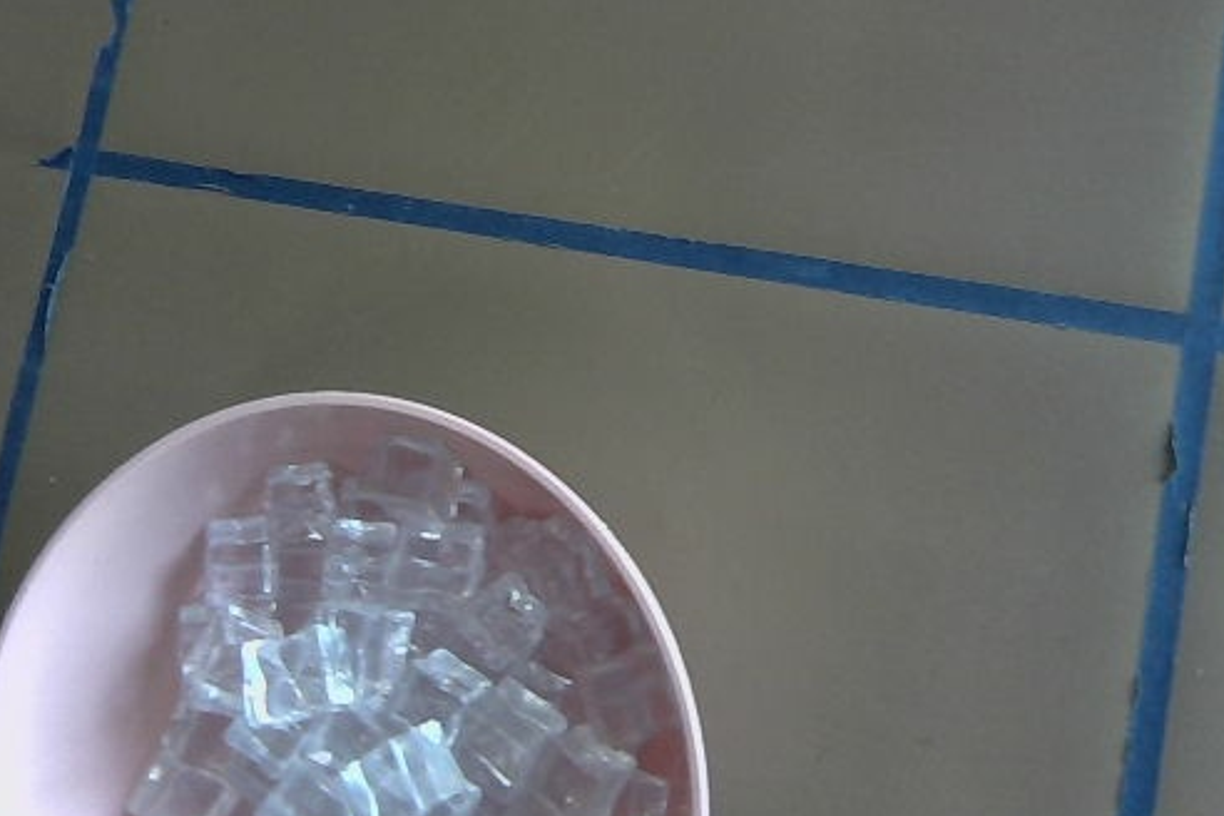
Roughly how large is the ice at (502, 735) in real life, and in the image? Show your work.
Real span ≈ 2.9 cm
Opposite edges: (468, 774), (538, 697)
Span in pixels = sqrt((538 - 468)^2 + (774 - 697)^2) = 104 px
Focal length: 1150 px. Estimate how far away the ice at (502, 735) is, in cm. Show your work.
Depth = focal length * real span / span in pixels = 1150 * 2.9 / 104 = 32.1 cm
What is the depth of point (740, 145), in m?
0.394
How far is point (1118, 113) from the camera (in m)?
0.371
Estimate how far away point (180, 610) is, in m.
0.361
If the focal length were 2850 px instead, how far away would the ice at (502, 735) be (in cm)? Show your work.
Depth = focal length * real span / span in pixels = 2850 * 2.9 / 104 = 79.5 cm
